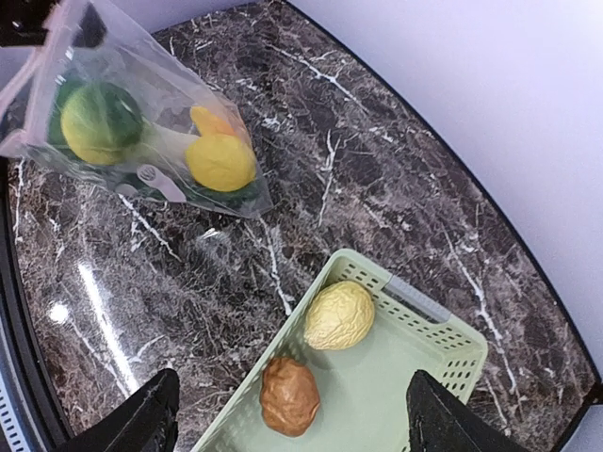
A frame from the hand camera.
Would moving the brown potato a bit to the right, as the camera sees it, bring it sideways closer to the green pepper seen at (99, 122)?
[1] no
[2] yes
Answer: 1
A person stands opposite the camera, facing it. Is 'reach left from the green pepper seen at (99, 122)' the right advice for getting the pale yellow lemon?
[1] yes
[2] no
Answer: 1
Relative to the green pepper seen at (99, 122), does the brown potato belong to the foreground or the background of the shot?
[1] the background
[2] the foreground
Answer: 1
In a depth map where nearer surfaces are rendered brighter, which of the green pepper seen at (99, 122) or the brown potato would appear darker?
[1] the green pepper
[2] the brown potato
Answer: 2
